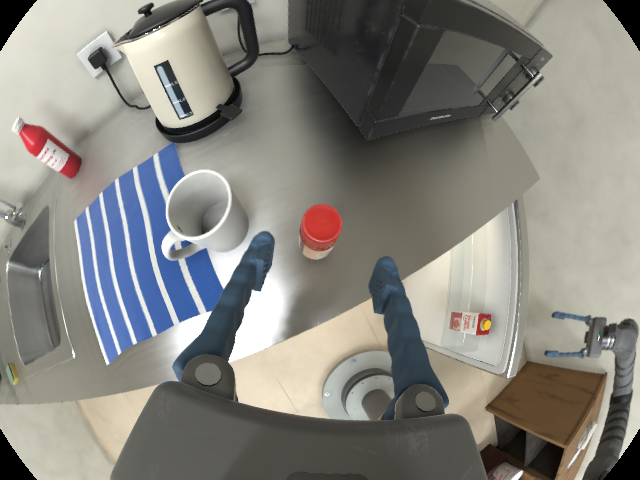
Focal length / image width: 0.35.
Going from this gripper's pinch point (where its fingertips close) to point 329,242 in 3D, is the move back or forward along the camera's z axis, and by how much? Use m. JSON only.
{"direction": "forward", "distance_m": 0.027}

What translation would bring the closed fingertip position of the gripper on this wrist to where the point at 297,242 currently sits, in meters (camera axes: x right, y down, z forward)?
(-0.033, -0.015, 0.127)

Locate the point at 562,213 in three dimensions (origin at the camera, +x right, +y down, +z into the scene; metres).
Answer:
(1.379, -0.151, 0.723)

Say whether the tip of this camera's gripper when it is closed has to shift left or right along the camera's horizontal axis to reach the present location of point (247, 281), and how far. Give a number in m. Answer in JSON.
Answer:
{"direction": "left", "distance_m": 0.043}

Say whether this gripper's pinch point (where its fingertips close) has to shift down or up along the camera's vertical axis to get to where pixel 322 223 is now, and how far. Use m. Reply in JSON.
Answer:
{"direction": "up", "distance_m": 0.033}

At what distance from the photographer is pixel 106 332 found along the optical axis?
0.239 meters

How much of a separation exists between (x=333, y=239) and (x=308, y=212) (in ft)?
0.111

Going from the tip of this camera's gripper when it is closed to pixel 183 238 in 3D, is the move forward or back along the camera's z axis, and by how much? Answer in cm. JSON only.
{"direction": "forward", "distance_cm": 2.1}

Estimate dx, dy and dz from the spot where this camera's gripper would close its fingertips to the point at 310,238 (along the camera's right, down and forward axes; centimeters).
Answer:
(-1.1, -2.0, 2.4)

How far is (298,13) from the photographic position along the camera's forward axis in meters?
0.274

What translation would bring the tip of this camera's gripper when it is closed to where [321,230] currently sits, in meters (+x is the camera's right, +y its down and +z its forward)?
(-0.002, -0.027, 0.026)

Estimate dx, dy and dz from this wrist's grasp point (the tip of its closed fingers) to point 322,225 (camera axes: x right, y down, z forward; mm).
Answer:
(-1, -32, 27)

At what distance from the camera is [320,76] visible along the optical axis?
35.2 cm

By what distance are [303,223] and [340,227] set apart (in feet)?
0.111

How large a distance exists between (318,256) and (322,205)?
7.8cm

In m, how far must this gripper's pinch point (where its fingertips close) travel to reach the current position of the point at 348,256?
0.134

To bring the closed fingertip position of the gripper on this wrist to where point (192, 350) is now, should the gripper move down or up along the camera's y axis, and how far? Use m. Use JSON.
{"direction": "down", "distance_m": 0.022}

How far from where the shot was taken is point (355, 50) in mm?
228

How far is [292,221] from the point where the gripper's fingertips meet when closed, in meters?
0.145

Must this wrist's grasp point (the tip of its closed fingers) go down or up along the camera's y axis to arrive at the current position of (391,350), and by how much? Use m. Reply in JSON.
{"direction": "down", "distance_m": 0.042}
